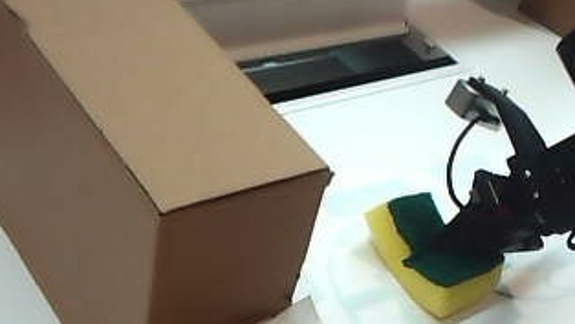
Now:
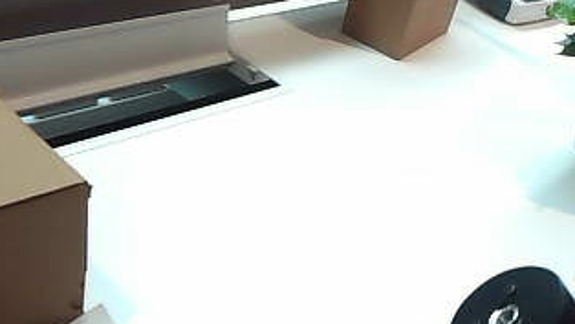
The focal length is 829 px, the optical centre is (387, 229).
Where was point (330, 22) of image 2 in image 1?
out of view
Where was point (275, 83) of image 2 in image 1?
[453, 60]
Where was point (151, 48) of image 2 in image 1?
[332, 12]
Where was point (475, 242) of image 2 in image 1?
out of view
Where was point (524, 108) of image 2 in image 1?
out of view
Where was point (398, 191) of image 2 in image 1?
out of view
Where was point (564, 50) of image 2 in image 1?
out of view
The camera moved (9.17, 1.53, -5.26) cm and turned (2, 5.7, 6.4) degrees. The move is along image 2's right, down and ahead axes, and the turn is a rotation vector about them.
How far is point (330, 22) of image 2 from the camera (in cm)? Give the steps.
In image 1: out of view, so can't triangulate
Depth by eye ≈ 114.3 cm
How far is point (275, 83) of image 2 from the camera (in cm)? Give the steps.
In image 1: (453, 60)
Lens distortion: small
Without the rotation = (453, 60) rotated by (-2, -5.7, -6.4) degrees = (353, 89)
Shift in x = 353 − 275 = 78 px
Pixels from centre = 353 − 387 = -34 px
Depth = (focal length × move right − pixels from centre × move ahead) / shift = (829 × 9.17 − (-34) × (-5.26)) / 78 = (7601.93 − 178.84) / 78 = 7423.09 / 78 = 95.2 cm
